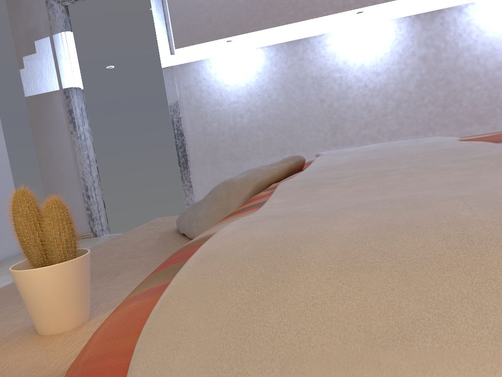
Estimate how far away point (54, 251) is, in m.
0.76
